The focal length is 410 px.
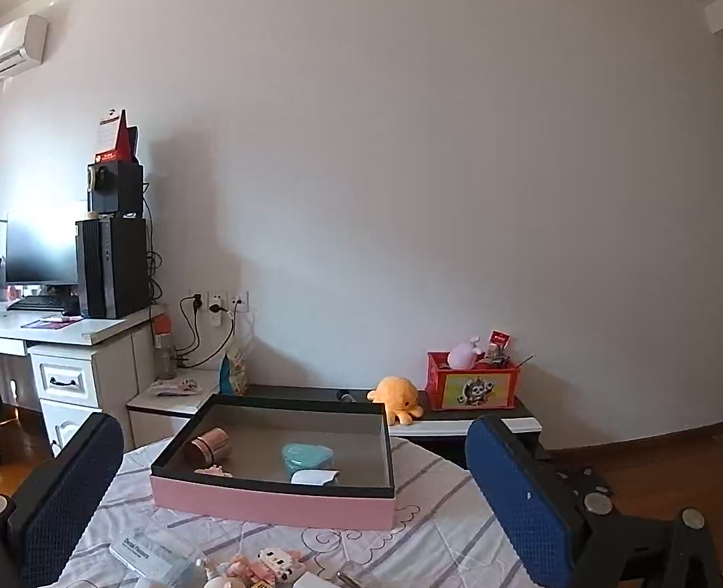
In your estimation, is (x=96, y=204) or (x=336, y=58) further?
(x=336, y=58)

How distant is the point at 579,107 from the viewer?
1543 mm

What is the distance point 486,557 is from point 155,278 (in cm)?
162.0

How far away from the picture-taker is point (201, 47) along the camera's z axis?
1.475 m

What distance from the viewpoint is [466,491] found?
1.554 ft

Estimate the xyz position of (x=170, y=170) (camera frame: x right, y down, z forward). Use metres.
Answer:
(-0.784, -0.528, 1.532)

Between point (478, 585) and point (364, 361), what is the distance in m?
1.332

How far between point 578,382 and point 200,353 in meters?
1.682

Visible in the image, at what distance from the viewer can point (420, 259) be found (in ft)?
5.248

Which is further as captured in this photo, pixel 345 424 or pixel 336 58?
pixel 336 58

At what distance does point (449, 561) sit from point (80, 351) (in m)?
1.202

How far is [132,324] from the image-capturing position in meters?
1.308

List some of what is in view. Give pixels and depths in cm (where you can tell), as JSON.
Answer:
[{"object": "teal case", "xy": [308, 455], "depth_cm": 49.7}, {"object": "rose-gold cylinder", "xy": [210, 445], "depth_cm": 48.6}, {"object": "low dark cabinet", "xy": [466, 419]}, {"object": "pink box", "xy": [273, 505], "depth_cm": 39.8}]

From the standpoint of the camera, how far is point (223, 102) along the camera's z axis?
1509 mm

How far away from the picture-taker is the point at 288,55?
1.495 meters

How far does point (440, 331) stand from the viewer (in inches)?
64.32

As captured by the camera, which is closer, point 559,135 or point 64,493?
point 64,493

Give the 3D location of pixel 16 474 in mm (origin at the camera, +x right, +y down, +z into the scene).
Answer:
(-1501, 824, 1214)
